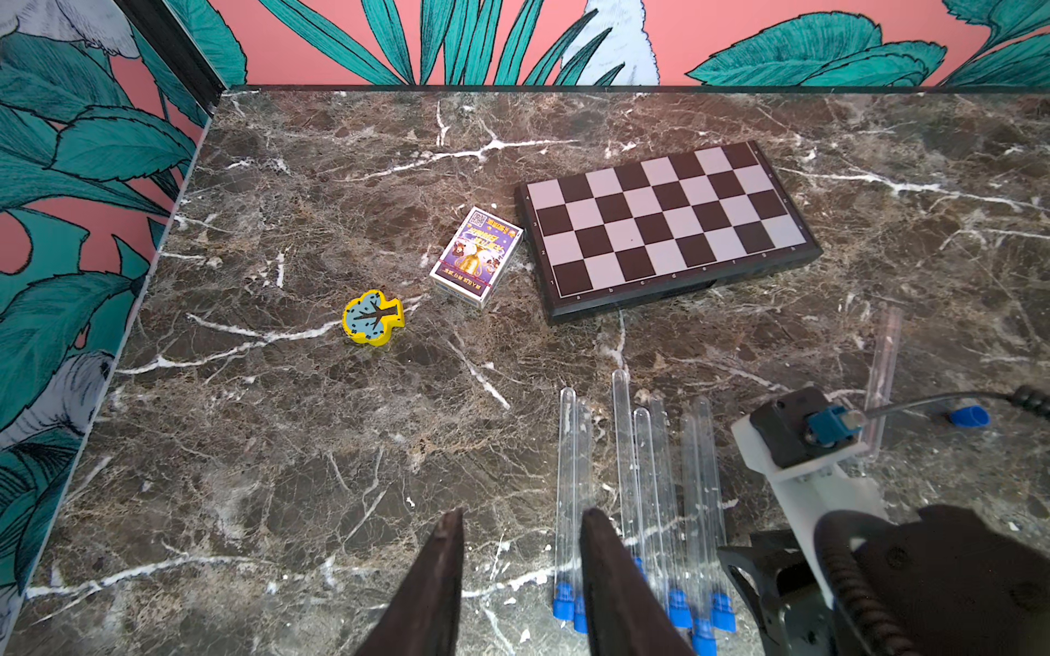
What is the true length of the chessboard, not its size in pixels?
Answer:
277 mm.
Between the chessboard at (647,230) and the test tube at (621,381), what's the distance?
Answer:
144 mm.
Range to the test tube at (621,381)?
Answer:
338 mm.
